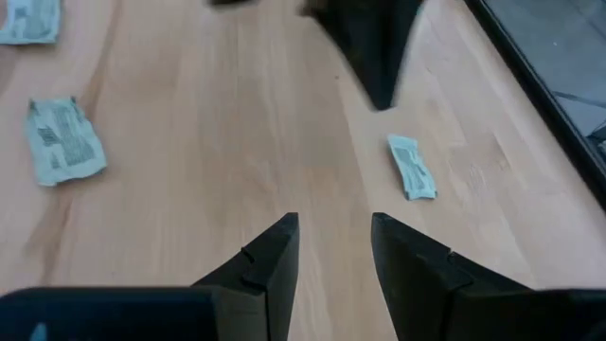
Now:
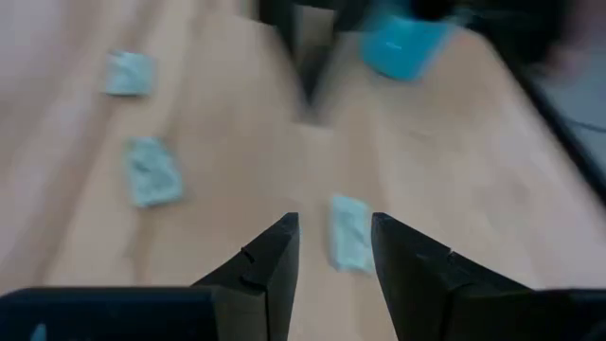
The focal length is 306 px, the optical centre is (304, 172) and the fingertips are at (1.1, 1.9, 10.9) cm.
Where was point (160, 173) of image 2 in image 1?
[75, 143]
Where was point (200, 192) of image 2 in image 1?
[131, 165]
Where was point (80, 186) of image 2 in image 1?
out of view
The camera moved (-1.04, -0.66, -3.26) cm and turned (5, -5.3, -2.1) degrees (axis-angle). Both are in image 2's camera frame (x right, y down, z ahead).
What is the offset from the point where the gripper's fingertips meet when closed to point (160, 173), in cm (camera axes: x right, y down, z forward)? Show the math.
In image 1: (75, 143)
Lens distortion: small
With the camera's turn undone = (75, 143) rotated by (-5, 5.3, 2.1) degrees = (118, 163)
Disparity in x = 118 − 160 = -42 px
Pixels from centre = 118 − 304 = -186 px
Depth = (focal length × move right − pixels from centre × move ahead) ÷ disparity = (306 × (-1.04) − (-186) × (-3.26)) ÷ (-42) = (-318.24 − 606.36) ÷ (-42) = -924.6 ÷ (-42) = 22.0 cm
Right of the camera = (x − centre x) × depth ÷ focal length = (160 − 304) × 22.0 ÷ 306 = -10.4 cm
Down from the camera = (y − centre y) × depth ÷ focal length = (173 − 172) × 22.0 ÷ 306 = 0.1 cm
From the fingertips = (right, down, depth) − fingertips = (-10.4, 0.1, 22.0) − (1.1, 1.9, 10.9) = (-11.5, -1.8, 11.1) cm
Between the fingers? no
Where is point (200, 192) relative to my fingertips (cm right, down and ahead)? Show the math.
In image 1: (131, 165)
Lens distortion: small
With the camera's turn undone = (131, 165) rotated by (-5, 5.3, 2.1) degrees = (166, 186)
Disparity in x = 166 − 200 = -34 px
Pixels from centre = 166 − 304 = -138 px
Depth = (focal length × move right − pixels from centre × move ahead) ÷ disparity = (306 × (-1.04) − (-138) × (-3.26)) ÷ (-34) = (-318.24 − 449.88) ÷ (-34) = -768.12 ÷ (-34) = 22.6 cm
Right of the camera = (x − centre x) × depth ÷ focal length = (200 − 304) × 22.6 ÷ 306 = -7.7 cm
Down from the camera = (y − centre y) × depth ÷ focal length = (192 − 172) × 22.6 ÷ 306 = 1.5 cm
From the fingertips = (right, down, depth) − fingertips = (-7.7, 1.5, 22.6) − (1.1, 1.9, 10.9) = (-8.8, -0.4, 11.7) cm
Between the fingers? no
